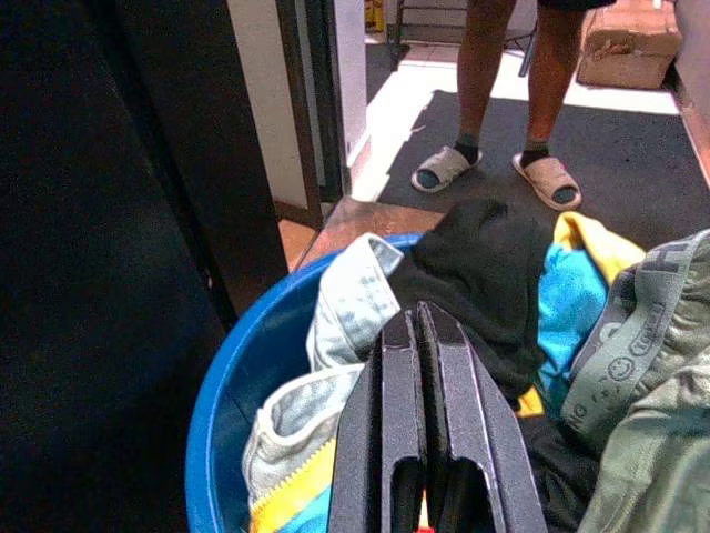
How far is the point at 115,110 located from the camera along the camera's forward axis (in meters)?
0.207

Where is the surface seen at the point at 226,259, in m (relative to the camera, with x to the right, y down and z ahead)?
(-0.099, -0.007, 0.340)

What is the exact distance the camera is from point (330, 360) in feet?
0.935

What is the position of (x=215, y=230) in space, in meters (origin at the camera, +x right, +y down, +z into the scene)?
(-0.101, -0.027, 0.320)

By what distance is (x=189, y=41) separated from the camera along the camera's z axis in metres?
0.256

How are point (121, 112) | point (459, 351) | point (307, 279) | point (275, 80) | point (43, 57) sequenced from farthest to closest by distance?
point (275, 80) → point (307, 279) → point (121, 112) → point (43, 57) → point (459, 351)

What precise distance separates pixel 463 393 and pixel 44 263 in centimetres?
18.7

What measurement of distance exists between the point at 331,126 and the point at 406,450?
1112mm

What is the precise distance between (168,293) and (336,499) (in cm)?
22.7

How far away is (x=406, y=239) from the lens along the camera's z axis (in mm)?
357

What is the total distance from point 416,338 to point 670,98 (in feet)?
6.586

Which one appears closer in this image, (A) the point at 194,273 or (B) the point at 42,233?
(B) the point at 42,233

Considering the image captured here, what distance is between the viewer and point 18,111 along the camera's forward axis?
16.5cm

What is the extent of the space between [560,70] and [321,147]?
617 mm

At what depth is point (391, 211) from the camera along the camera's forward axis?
1228 millimetres

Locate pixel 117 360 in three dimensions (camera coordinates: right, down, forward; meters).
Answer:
(-0.126, 0.048, 0.236)

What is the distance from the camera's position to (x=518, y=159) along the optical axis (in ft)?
4.339

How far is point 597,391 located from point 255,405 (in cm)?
21.4

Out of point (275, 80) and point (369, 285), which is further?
point (275, 80)

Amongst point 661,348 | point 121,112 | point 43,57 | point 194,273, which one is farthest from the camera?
point 194,273

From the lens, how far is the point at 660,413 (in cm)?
22.1

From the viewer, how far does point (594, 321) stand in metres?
0.308

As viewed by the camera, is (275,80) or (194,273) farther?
(275,80)
